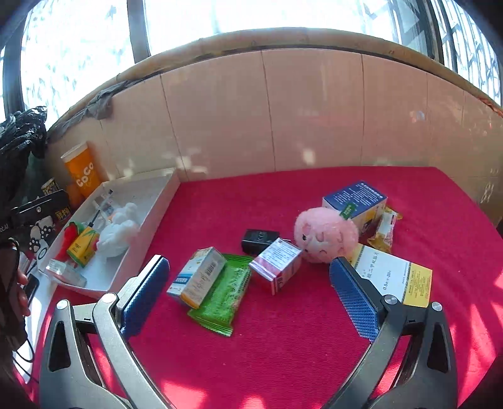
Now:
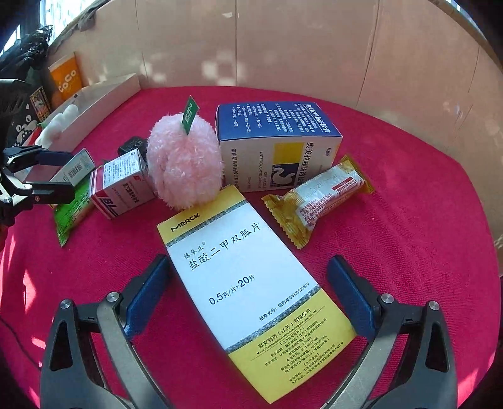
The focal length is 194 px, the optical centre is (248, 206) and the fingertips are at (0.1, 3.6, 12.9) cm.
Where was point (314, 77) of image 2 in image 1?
[330, 149]
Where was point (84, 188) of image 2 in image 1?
[224, 281]
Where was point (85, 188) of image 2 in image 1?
[227, 281]
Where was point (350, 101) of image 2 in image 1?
[356, 161]
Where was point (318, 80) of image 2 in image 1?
[333, 150]
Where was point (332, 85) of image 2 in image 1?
[343, 152]
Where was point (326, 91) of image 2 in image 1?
[340, 159]
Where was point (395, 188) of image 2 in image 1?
[406, 208]
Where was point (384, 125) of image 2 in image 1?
[382, 169]
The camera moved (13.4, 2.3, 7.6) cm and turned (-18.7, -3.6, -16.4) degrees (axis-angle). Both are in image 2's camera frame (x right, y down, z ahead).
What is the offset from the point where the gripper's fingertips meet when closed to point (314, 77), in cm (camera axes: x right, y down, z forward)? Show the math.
In image 1: (330, 149)
Lens distortion: significant, but it mostly cancels in the depth
With the camera's turn undone = (330, 149) rotated by (18.7, 3.6, 16.4) degrees = (384, 102)
Parallax in x = 384 - 314 = 70 px
Pixels from centre = 384 - 248 = 136 px
Depth = (focal length · move right - pixels from centre · move ahead) / parallax = (194 · 13.4 - 136 · 7.6) / 70 = (2599.6 - 1033.6) / 70 = 1566 / 70 = 22.4 cm
Right of the camera ≈ 9.5 cm
Down from the camera ≈ -18.6 cm
From the fingertips = (right, down, depth) - fingertips = (9.5, -18.6, 22.4) - (0.1, 3.6, 12.9) = (9.4, -22.2, 9.5) cm
Between the fingers? no
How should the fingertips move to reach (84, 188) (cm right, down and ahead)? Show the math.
In image 1: (224, 281)
Lens distortion: too large to triangulate
Estimated depth ≈ 13.6 cm
Right of the camera ≈ -15.8 cm
Down from the camera ≈ -1.7 cm
From the fingertips = (right, down, depth) - fingertips = (-15.8, -1.7, 13.6) - (0.1, 3.6, 12.9) = (-15.9, -5.3, 0.7) cm
Between the fingers? no
